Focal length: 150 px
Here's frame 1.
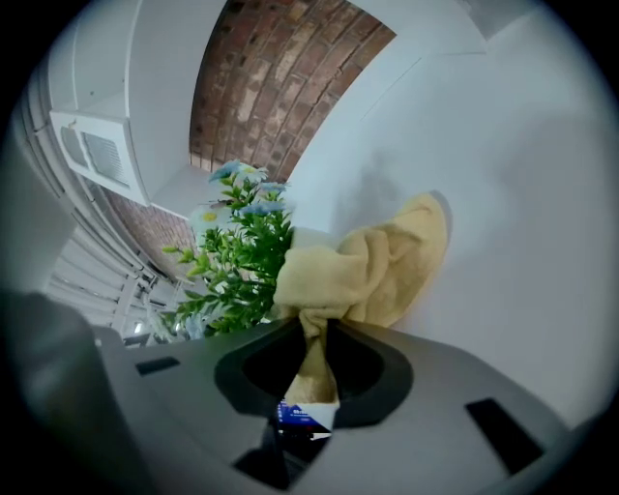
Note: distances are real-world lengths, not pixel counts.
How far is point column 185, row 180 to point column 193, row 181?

about 35 millimeters

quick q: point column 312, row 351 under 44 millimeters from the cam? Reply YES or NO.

NO

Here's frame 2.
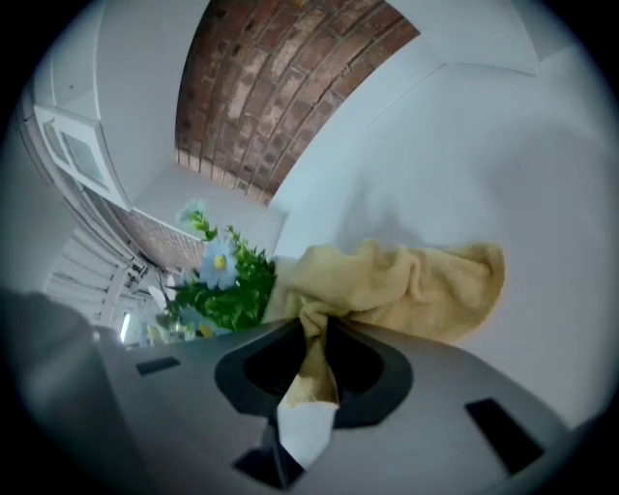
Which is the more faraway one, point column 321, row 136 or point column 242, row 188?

point column 242, row 188

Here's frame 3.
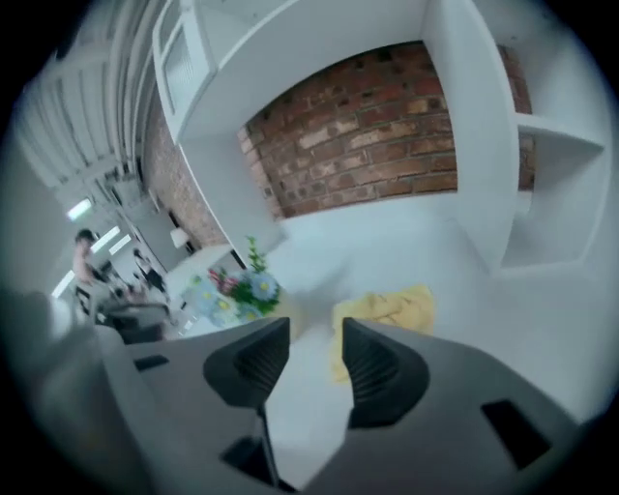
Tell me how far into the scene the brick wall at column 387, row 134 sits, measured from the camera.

about 352 millimeters

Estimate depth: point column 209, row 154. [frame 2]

about 441 millimeters

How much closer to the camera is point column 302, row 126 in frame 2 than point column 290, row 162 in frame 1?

176 millimeters

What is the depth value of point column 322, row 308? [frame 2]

about 101 millimeters

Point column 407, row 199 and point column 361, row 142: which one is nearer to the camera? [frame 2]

point column 407, row 199

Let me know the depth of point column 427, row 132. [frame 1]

about 133 millimeters

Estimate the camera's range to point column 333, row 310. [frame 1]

about 98 millimeters

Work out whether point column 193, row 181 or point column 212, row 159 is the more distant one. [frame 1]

point column 212, row 159

